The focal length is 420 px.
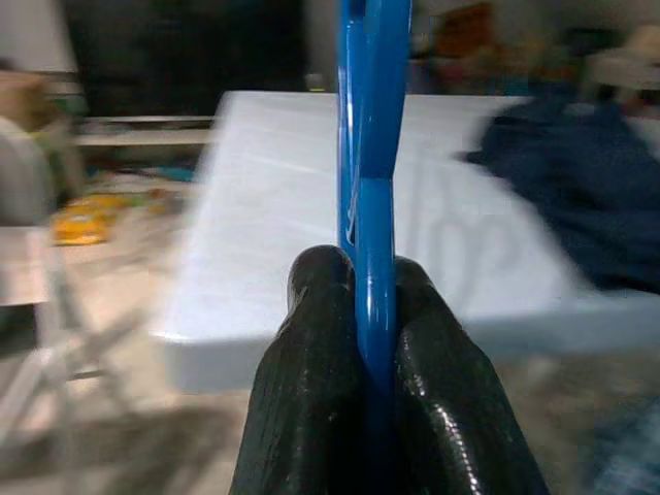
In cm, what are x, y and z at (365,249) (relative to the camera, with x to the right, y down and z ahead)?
(0.5, 0.0, 7.0)

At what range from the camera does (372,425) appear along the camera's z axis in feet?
0.209

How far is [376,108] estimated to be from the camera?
70 millimetres

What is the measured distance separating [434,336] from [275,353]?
0.079 ft

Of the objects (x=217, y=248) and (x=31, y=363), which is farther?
(x=31, y=363)

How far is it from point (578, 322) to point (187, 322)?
9.22 inches

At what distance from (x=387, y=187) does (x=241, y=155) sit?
1.434ft

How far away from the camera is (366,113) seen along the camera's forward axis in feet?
0.232

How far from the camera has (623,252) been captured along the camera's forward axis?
0.274 metres

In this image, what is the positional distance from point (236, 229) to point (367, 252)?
0.270 meters

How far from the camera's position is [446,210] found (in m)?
0.357

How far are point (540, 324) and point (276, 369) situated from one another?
23.6cm

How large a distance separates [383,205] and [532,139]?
36.4 centimetres

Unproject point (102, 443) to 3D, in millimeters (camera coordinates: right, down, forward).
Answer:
(-528, 446, 947)

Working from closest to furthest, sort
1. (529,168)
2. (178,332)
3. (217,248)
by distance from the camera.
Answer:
(178,332) → (217,248) → (529,168)

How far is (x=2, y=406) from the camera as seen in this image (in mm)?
562

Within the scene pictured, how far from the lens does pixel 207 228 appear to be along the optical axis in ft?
1.076

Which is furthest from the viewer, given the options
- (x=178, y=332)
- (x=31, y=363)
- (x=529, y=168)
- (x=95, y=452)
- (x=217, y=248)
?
(x=95, y=452)

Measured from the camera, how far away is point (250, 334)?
23.1 cm

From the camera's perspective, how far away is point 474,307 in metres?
0.247

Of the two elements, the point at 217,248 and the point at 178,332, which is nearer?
the point at 178,332

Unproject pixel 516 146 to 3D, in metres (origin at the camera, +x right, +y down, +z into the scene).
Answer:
(0.171, -0.095, 0.394)

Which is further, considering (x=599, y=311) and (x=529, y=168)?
(x=529, y=168)
